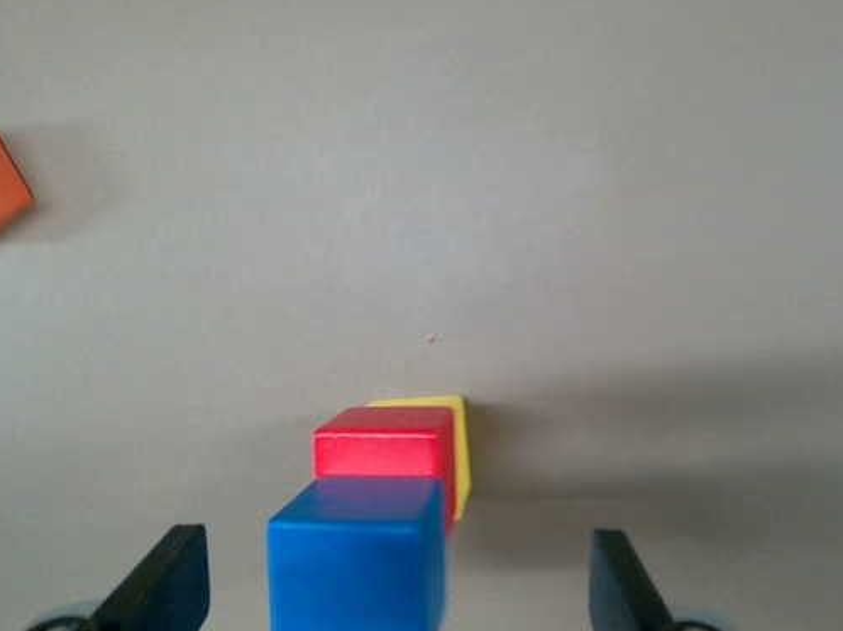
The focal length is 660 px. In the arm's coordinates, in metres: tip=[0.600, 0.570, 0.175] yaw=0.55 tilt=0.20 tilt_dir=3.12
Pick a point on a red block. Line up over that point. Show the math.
Red block: pixel (402, 442)
Where the gripper would land: (484, 421)
Gap right in the picture ≈ -0.018 m
Gap up in the picture ≈ 0.010 m (as if seen from straight overhead; perspective puts the point's pixel below the landing spot)
Picture right, in the arm's axes = (cos(yaw), sin(yaw)) = (cos(0.55), sin(0.55)) = (0.853, 0.523)
Picture up, in the arm's axes = (-sin(yaw), cos(yaw)) = (-0.523, 0.853)
Move = gap right × picture right + gap up × picture up = -0.018 × (0.853, 0.523) + 0.010 × (-0.523, 0.853) = (-0.021, -0.001) m
Goal = tip + move = (0.600, 0.570) + (-0.021, -0.001) = (0.579, 0.569) m
Distance to move = √((-0.021)² + (-0.001)²) = 0.021 m
Lined up to begin with (within 0.02 m)? 0.021 ≥ 0.02, so no
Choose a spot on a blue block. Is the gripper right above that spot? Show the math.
Blue block: pixel (356, 547)
Where the gripper would land: (484, 421)
Gap right in the picture ≈ -0.023 m
Gap up in the picture ≈ -0.013 m
Picture right, in the arm's axes = (cos(yaw), sin(yaw)) = (cos(0.55), sin(0.55)) = (0.853, 0.523)
Picture up, in the arm's axes = (-sin(yaw), cos(yaw)) = (-0.523, 0.853)
Move = gap right × picture right + gap up × picture up = -0.023 × (0.853, 0.523) + (-0.013) × (-0.523, 0.853) = (-0.013, -0.023) m
Goal = tip + move = (0.600, 0.570) + (-0.013, -0.023) = (0.587, 0.547) m
Distance to move = √((-0.013)² + (-0.023)²) = 0.026 m
Lined up (within 0.02 m)? 0.026 ≥ 0.02, so no
